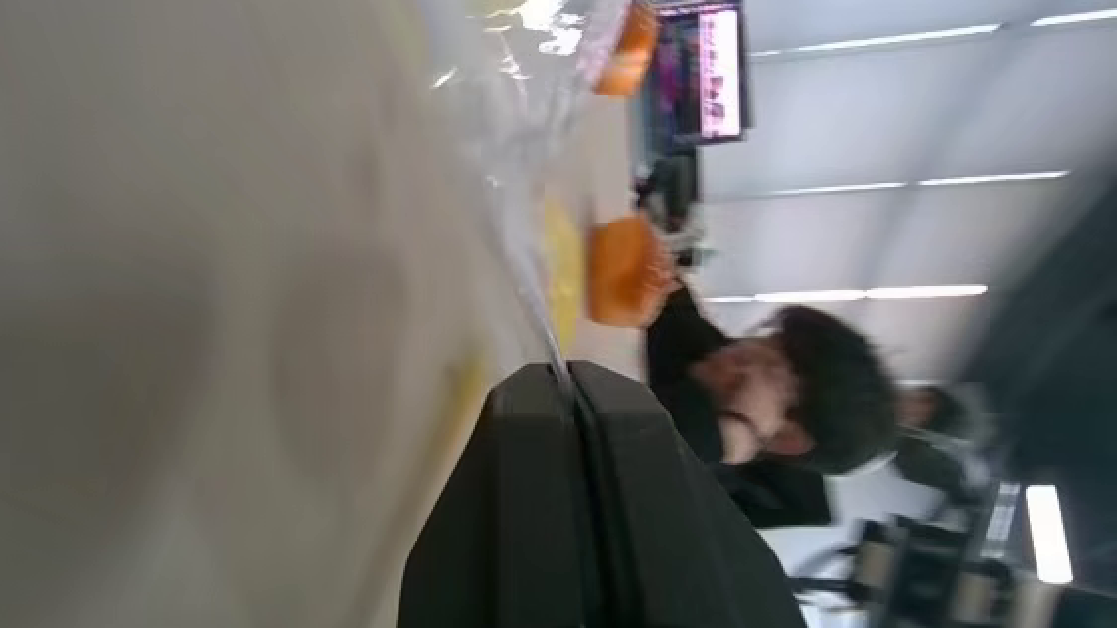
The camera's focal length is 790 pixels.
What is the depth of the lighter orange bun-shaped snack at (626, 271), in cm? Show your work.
Physical span ~ 4.8 cm
Opposite edges: (589, 271), (670, 271)
Span in pixels = 670 - 589 = 81 px
Distance = focal length * physical span / span in pixels = 790 * 4.8 / 81 = 46.8 cm
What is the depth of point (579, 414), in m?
0.081
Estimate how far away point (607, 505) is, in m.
0.067
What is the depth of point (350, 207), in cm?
14.5
